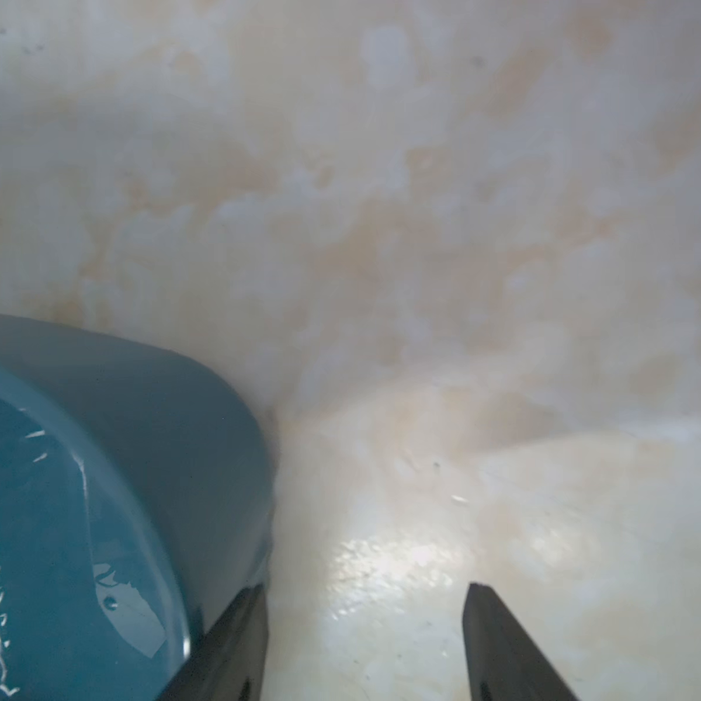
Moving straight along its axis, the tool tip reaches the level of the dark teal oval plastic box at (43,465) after 5.7 centimetres.
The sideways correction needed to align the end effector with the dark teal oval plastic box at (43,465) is 12.7 centimetres left.
